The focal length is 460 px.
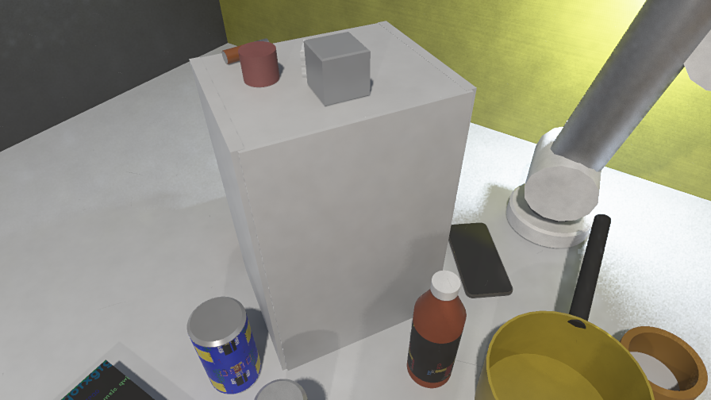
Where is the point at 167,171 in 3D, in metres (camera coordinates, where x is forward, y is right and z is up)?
(0.910, -0.375, 0.056)

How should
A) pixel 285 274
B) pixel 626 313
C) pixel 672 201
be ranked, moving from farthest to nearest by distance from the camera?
1. pixel 672 201
2. pixel 626 313
3. pixel 285 274

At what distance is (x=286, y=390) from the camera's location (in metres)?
0.44

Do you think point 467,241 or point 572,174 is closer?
point 572,174

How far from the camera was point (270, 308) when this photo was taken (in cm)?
50.7

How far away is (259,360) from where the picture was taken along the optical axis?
1.951ft

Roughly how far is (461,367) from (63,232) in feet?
2.26

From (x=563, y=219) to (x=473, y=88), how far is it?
0.38m

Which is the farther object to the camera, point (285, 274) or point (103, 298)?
point (103, 298)

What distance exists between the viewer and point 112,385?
552 millimetres

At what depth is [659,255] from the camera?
738mm

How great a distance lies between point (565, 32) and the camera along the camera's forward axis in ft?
2.66

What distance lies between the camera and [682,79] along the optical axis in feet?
2.46

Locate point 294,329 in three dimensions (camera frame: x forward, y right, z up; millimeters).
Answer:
(547, -73, -155)

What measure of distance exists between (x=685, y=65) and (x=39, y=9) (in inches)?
44.24

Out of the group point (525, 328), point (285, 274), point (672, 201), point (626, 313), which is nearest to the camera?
point (285, 274)

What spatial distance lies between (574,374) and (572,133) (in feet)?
1.07

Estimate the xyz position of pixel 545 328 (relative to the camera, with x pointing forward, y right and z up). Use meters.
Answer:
(0.570, 0.237, -0.161)

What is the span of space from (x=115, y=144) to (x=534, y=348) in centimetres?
89.9

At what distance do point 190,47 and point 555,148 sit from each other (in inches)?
39.54

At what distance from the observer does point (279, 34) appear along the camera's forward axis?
121.7 cm

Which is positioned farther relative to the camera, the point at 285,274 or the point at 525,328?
the point at 525,328

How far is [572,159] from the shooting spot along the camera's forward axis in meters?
0.67
